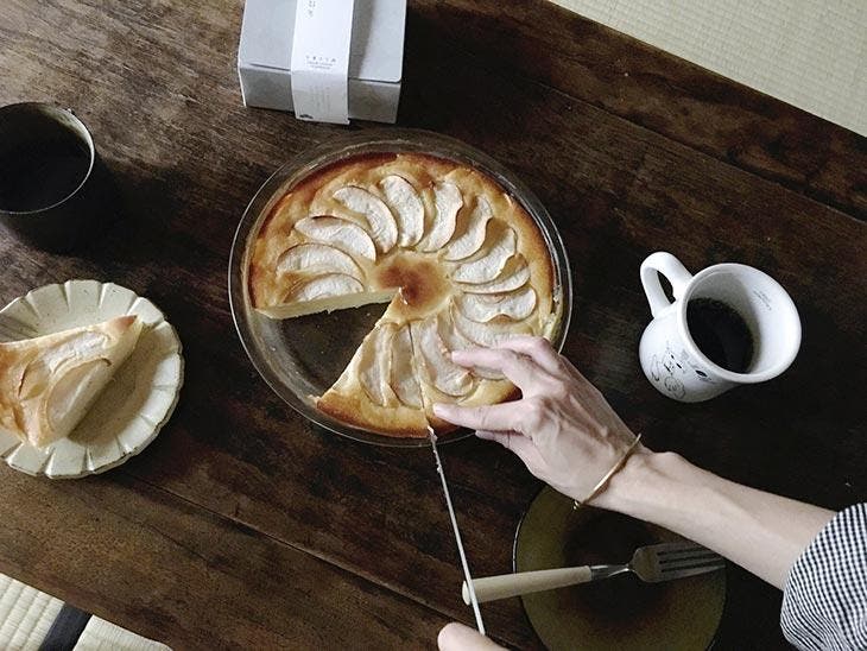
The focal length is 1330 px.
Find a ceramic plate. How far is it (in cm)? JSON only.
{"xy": [616, 595], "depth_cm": 95.3}
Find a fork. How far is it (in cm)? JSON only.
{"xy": [583, 574], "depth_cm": 92.7}
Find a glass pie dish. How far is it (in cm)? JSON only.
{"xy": [341, 332], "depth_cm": 101.0}
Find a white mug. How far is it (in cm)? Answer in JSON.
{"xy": [681, 343], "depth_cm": 92.0}
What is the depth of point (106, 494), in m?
0.949
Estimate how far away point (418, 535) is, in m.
0.963
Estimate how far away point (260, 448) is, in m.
0.968
